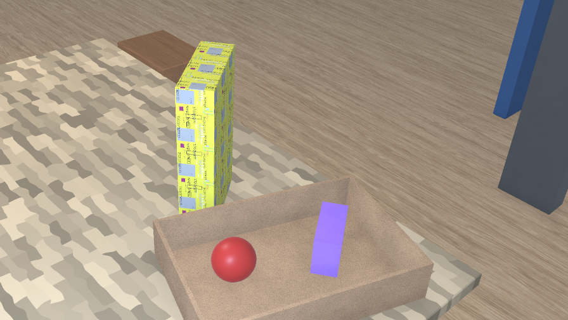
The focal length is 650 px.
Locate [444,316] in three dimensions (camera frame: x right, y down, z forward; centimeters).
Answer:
(49.0, 47.6, 197.7)

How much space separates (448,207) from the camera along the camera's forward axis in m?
2.44

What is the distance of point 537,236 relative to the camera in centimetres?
233.0

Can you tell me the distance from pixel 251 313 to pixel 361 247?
250 mm

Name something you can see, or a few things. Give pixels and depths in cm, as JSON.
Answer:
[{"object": "block", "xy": [329, 239], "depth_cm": 105.9}, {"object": "box", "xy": [205, 126], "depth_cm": 103.2}]

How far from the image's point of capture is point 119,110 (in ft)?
4.96

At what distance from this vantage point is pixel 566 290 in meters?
2.11

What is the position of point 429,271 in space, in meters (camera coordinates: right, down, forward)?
(0.231, 0.177, 1.032)

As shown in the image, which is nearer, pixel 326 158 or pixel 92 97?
pixel 92 97

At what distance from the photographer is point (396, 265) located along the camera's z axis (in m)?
1.12

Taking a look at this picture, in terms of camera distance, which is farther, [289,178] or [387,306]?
[289,178]

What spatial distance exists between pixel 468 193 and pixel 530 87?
47.0cm

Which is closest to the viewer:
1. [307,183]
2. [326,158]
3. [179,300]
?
[179,300]

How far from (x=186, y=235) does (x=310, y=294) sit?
0.23 m

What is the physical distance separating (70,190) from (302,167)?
465mm

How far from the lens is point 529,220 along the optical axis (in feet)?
7.90

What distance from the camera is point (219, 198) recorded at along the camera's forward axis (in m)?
1.17

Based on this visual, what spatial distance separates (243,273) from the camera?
103.3cm
